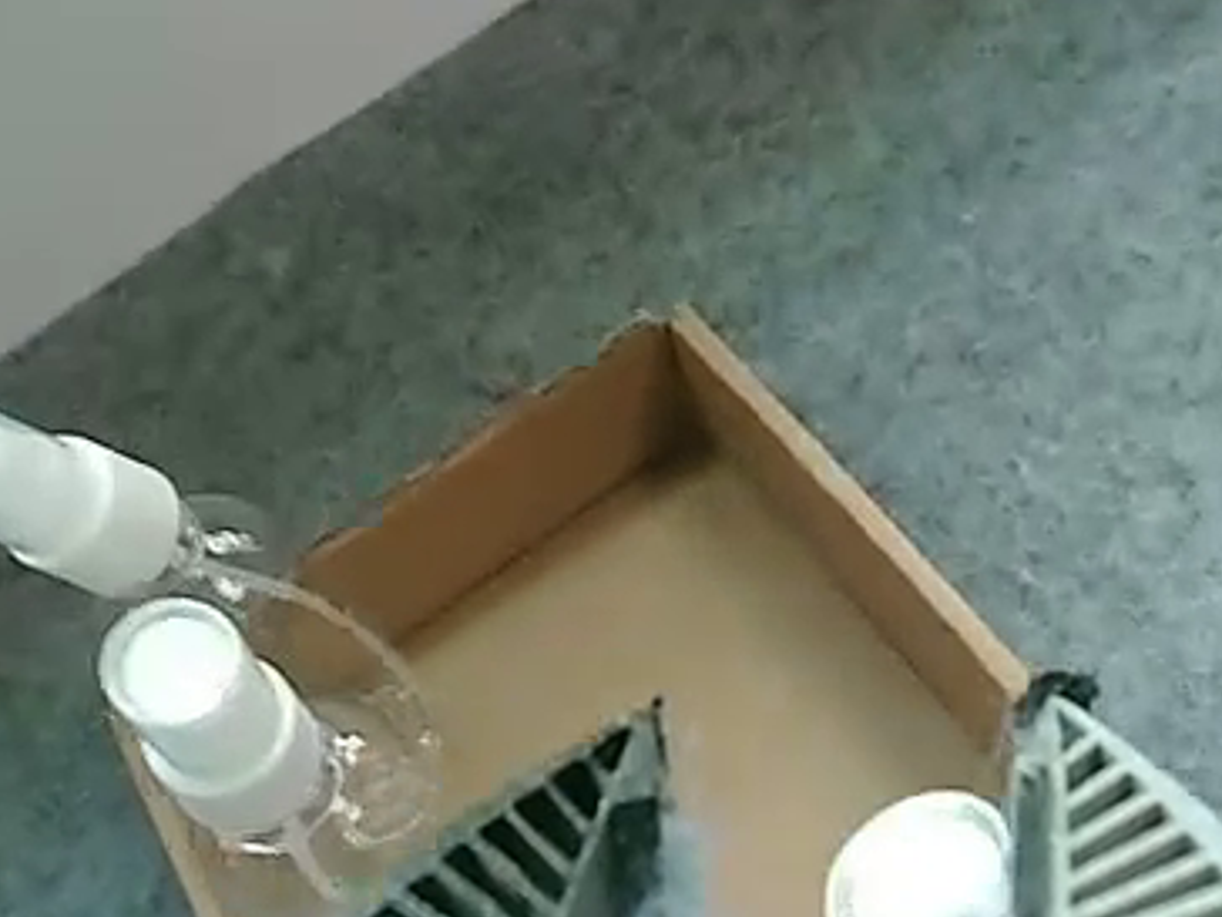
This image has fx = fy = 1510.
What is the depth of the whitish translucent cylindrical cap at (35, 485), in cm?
23.0
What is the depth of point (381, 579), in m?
0.346
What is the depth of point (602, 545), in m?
0.363
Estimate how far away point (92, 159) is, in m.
0.423
